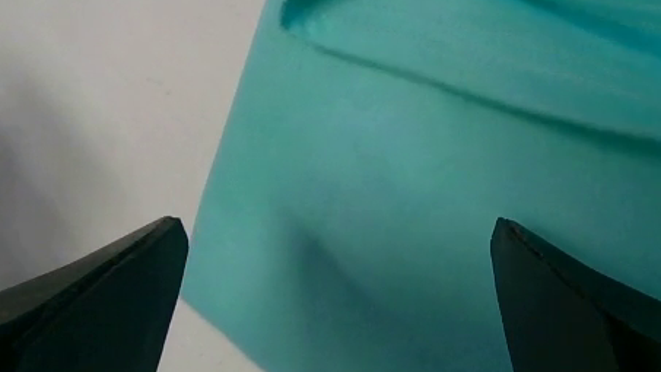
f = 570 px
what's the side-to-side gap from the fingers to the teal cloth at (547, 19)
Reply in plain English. For the teal cloth: 58 millimeters right.
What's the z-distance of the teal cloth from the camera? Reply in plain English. Approximately 158 millimeters.
